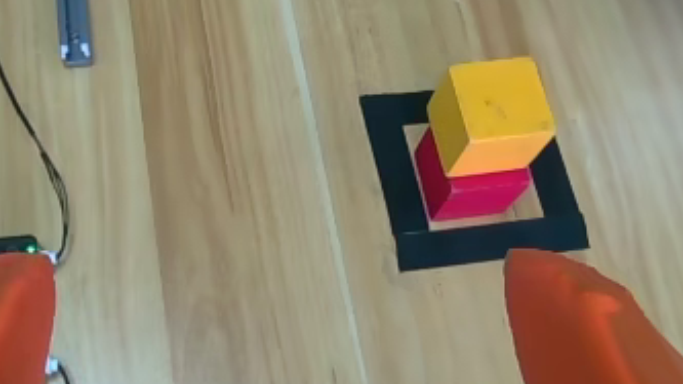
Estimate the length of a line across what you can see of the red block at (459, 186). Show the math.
True size: about 5.0 cm
Edges: (416, 168), (509, 207)
Size in pixels = sqrt((509 - 416)^2 + (207 - 168)^2) = 101 px
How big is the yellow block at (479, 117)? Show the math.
True size: about 5.2 cm
Edges: (432, 124), (548, 108)
Size in pixels = sqrt((548 - 432)^2 + (124 - 108)^2) = 117 px
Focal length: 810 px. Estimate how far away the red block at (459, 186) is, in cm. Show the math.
Depth = focal length * true size / size in pixels = 810 * 5.0 / 101 = 40.1 cm
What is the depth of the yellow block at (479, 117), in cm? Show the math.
Depth = focal length * true size / size in pixels = 810 * 5.2 / 117 = 36.0 cm
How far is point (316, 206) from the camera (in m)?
0.42
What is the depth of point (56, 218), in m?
0.41
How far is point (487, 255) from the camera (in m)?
0.41
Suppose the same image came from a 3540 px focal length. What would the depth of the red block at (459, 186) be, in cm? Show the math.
Depth = focal length * true size / size in pixels = 3540 * 5.0 / 101 = 175.2 cm
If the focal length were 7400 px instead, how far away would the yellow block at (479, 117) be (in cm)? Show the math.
Depth = focal length * true size / size in pixels = 7400 * 5.2 / 117 = 328.9 cm
